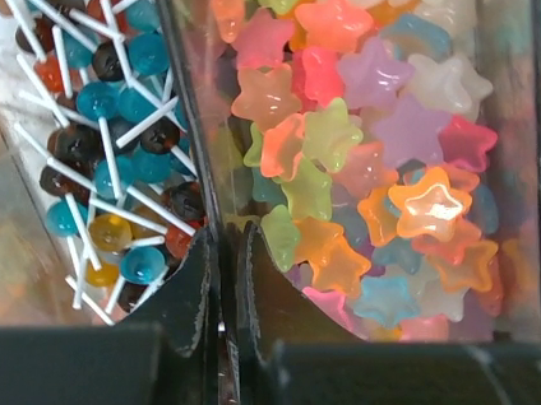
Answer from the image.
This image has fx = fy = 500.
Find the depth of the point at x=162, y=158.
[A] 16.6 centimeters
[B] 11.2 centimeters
A
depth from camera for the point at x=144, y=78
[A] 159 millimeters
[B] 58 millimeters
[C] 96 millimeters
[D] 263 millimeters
A
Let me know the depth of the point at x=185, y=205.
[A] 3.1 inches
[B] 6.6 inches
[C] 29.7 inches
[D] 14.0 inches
B
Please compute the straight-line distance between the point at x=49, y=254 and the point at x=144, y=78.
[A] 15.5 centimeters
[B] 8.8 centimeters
B
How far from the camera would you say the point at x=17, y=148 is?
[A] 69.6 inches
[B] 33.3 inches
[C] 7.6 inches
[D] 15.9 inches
C
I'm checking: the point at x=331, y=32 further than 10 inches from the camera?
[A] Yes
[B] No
B
